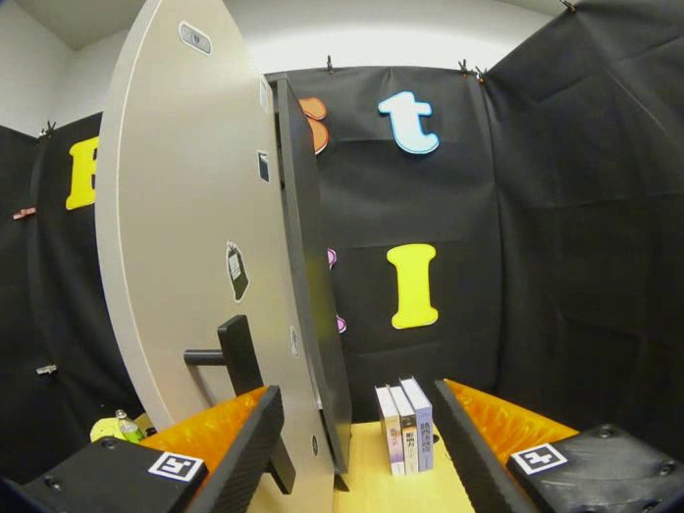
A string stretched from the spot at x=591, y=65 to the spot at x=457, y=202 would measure 25.8 inches.
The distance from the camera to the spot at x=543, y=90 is 26.2 inches.
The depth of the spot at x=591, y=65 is 18.0 inches.
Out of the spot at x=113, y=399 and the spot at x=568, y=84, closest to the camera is the spot at x=568, y=84.
